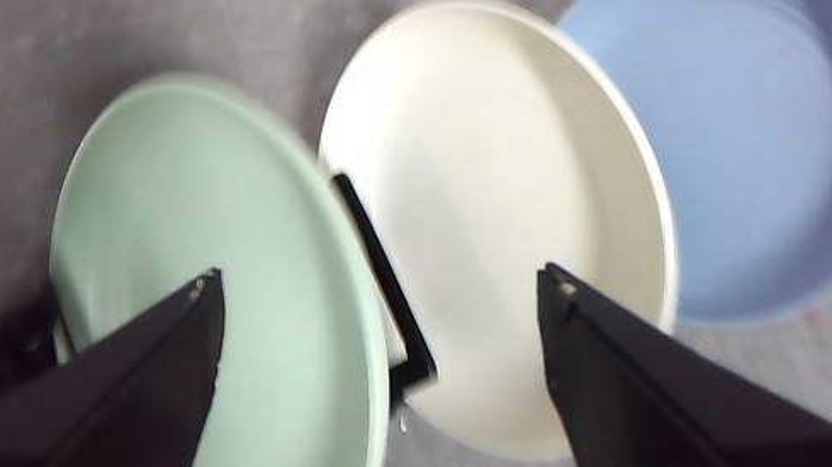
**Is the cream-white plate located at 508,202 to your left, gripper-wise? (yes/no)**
no

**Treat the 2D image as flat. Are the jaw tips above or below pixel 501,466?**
above

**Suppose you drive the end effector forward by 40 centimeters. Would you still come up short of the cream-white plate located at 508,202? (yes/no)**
no

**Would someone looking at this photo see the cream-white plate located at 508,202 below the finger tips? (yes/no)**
no

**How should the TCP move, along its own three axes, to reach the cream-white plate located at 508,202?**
5.8 centimeters right; 8.2 centimeters down; 20.9 centimeters forward

